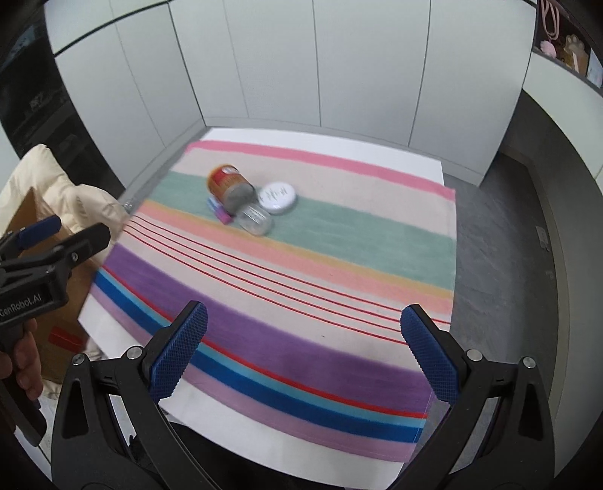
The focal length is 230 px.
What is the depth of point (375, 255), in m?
0.292
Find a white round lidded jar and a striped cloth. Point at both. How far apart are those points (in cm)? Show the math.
White round lidded jar: pixel (278, 197), depth ≈ 33.8 cm
Striped cloth: pixel (302, 302), depth ≈ 26.6 cm
Difference across the image ≈ 14.0 cm
Depth difference = 33.8 − 26.6 = 7.2 cm
Straight-line distance = √(difference across the image² + depth difference²) = √(14.0² + 7.2²) = 15.7 cm
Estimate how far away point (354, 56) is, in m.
0.744
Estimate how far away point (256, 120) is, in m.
1.271
